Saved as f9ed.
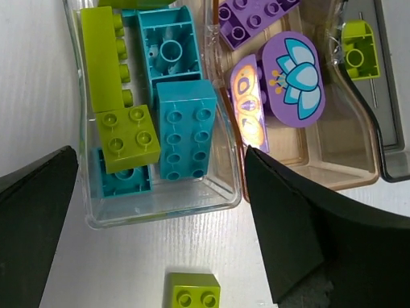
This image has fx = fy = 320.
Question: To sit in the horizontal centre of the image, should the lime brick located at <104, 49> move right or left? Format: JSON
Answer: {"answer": "right"}

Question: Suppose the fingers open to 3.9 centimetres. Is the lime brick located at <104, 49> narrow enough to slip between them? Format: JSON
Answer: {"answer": true}

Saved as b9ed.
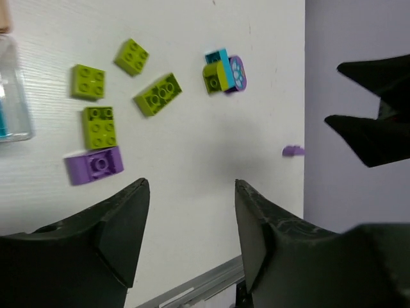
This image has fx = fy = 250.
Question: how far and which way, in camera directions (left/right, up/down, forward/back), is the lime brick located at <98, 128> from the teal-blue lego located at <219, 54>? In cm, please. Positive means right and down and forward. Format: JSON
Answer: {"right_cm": -14.8, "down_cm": 13.4, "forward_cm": -12.6}

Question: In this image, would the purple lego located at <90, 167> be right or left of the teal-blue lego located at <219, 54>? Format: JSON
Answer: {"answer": "left"}

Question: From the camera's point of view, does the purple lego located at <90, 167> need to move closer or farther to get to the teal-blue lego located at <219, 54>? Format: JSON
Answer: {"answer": "farther"}

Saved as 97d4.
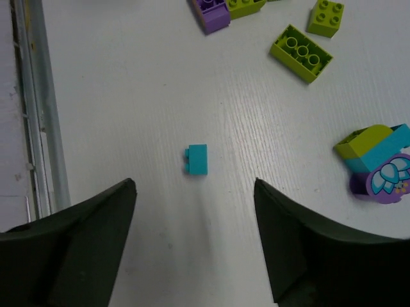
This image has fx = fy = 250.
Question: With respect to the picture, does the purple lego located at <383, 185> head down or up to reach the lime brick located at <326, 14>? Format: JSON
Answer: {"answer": "up"}

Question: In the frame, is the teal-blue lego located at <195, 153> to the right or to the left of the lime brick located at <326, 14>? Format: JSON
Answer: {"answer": "left"}

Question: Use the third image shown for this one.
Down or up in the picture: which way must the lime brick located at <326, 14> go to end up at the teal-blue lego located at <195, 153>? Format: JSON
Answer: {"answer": "down"}

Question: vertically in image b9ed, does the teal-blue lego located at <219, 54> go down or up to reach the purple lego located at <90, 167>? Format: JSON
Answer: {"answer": "down"}

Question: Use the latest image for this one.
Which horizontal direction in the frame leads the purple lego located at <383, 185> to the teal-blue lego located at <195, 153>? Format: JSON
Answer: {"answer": "left"}

